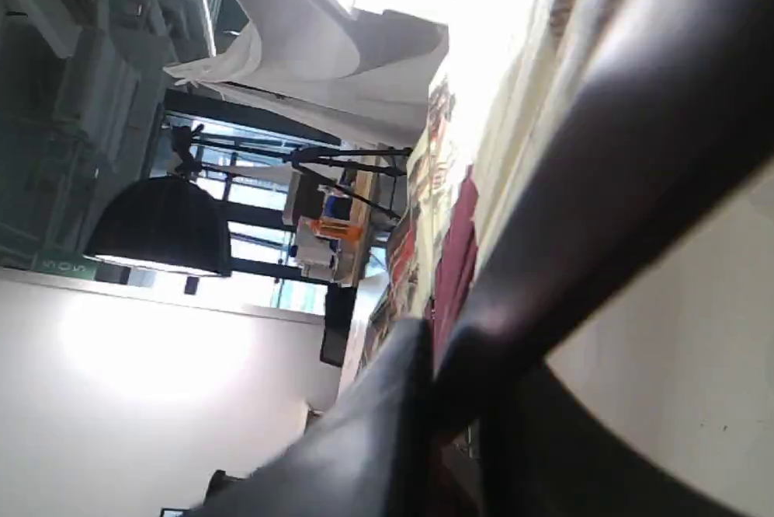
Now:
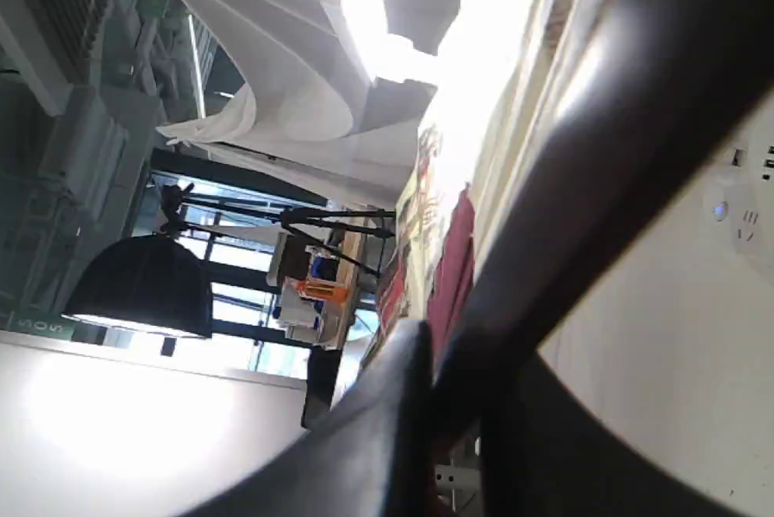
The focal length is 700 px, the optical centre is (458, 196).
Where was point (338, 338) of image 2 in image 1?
[353, 276]
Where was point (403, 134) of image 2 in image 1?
[410, 69]
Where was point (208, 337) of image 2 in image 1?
[227, 275]
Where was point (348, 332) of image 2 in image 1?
[362, 269]
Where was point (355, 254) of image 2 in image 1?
[368, 193]
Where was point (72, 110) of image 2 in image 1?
[82, 52]
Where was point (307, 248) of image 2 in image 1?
[320, 187]
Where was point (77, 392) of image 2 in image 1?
[102, 330]
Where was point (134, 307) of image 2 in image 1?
[153, 247]
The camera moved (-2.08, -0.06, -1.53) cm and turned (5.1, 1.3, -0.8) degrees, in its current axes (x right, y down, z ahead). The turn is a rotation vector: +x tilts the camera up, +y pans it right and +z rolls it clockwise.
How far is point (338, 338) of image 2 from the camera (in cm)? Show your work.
Same point in image 1: (353, 276)
Lens distortion: small
With the camera's turn undone = (353, 276) rotated by (-5.1, -1.3, 0.8) degrees = (334, 339)
Parallax in x = 334 - 338 = -4 px, too small to triangulate
Depth by eye ≈ 309.0 cm
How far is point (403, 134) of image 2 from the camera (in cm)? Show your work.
Same point in image 1: (410, 69)
Lens distortion: small
With the camera's turn undone = (410, 69) rotated by (-5.1, -1.3, 0.8) degrees = (396, 132)
Parallax in x = 396 - 403 = -7 px, too small to triangulate
Depth by eye ≈ 257.7 cm
